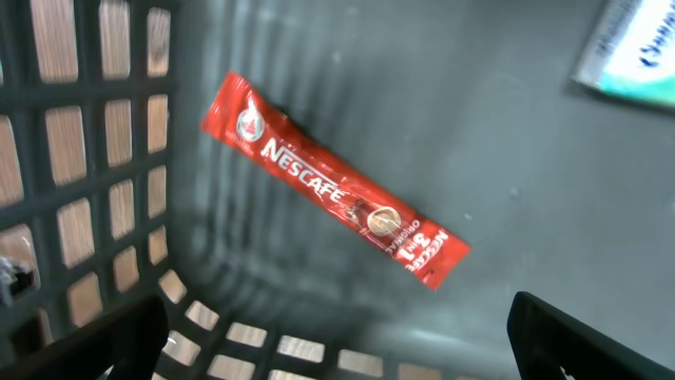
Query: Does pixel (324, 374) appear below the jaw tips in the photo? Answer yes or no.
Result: Yes.
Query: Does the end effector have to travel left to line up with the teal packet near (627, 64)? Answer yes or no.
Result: no
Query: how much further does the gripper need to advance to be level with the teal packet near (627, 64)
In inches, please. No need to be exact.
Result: Roughly 3 in ahead of the tips.
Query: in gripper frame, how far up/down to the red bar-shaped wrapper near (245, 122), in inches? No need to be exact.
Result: The TCP, moving up or down in the gripper frame to center on the red bar-shaped wrapper near (245, 122), needs to go 1 in up.
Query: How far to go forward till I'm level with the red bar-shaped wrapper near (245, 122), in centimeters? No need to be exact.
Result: Roughly 9 cm.
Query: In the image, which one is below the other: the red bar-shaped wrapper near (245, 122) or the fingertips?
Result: The fingertips appear below the red bar-shaped wrapper near (245, 122) in the image.
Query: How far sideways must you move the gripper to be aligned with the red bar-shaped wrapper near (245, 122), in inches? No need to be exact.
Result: 2 in to the left to line up with the red bar-shaped wrapper near (245, 122).
